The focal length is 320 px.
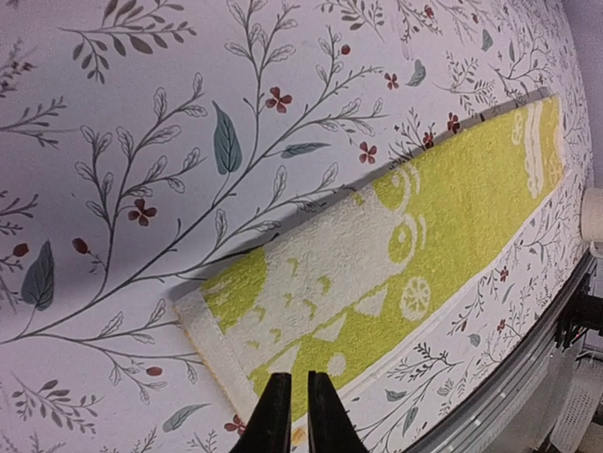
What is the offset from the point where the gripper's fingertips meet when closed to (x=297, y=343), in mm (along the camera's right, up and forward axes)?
(-1, -14, 74)

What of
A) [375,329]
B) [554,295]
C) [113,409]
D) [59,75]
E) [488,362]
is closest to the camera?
[59,75]

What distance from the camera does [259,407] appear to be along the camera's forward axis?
0.235 feet

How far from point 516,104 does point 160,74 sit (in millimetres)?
334

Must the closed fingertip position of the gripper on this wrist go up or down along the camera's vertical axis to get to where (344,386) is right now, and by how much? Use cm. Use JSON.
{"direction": "down", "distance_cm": 5.5}

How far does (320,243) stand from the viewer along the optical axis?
0.167m

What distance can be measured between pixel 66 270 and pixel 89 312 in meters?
0.023

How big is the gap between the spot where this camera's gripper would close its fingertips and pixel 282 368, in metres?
0.077

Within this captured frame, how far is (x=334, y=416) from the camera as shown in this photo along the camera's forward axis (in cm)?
6.7

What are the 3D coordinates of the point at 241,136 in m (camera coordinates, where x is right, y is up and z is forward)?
(-0.028, 0.041, 0.150)

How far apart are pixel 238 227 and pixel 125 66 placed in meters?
0.096

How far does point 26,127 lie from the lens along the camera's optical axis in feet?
0.339

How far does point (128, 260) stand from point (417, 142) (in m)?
0.188

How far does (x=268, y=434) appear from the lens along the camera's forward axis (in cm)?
6.1

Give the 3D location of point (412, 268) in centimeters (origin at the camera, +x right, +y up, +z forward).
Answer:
(7.6, -3.1, 20.4)

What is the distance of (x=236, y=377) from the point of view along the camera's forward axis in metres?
0.152

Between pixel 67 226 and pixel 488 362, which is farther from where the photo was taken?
pixel 488 362

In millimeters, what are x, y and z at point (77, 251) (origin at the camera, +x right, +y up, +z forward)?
(-99, -13, 120)

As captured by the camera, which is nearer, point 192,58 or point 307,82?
point 192,58

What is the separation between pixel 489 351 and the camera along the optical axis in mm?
287

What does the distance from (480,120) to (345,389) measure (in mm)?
241

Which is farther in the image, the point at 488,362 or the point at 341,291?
the point at 488,362

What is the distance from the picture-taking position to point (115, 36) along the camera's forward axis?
11.7 cm

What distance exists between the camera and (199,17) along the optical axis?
5.25 inches

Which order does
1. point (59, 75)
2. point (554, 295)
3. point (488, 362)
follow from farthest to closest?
point (554, 295) > point (488, 362) > point (59, 75)

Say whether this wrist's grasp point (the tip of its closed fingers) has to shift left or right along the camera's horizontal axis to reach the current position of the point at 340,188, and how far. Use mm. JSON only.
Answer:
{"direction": "right", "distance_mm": 23}

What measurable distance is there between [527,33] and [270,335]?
0.453 meters
